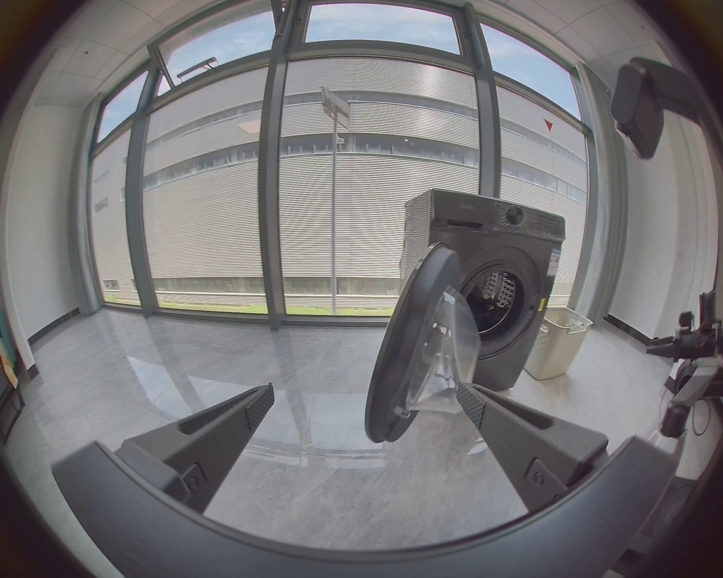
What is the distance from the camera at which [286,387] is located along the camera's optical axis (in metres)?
0.838

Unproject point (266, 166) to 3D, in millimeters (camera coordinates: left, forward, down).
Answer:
(566, 976, -725)

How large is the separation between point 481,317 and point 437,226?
525 mm

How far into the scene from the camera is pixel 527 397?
0.701 m

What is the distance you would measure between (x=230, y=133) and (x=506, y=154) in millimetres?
1976

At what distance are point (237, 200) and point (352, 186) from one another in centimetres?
80.4

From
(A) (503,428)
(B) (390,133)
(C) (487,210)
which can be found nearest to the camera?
(A) (503,428)

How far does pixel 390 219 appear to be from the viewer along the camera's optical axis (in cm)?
125.3

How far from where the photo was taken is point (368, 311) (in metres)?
1.477

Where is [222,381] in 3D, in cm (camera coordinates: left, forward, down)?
(70.9, 80.8, 47.9)

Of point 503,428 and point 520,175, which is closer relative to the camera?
point 503,428

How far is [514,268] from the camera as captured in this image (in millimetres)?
572

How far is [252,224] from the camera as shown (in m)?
1.208

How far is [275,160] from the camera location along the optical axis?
3.489 ft

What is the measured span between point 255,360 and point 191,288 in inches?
40.20

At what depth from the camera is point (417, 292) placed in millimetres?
263

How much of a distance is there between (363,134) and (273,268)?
106.5 cm

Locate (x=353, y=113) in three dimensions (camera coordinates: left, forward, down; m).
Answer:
(0.050, 1.012, -1.147)

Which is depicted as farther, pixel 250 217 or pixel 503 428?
pixel 250 217

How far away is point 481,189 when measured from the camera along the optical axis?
3.798ft

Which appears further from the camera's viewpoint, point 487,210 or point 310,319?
point 310,319

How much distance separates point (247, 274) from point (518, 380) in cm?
189.0

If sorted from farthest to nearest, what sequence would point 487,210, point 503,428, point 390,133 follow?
1. point 390,133
2. point 487,210
3. point 503,428
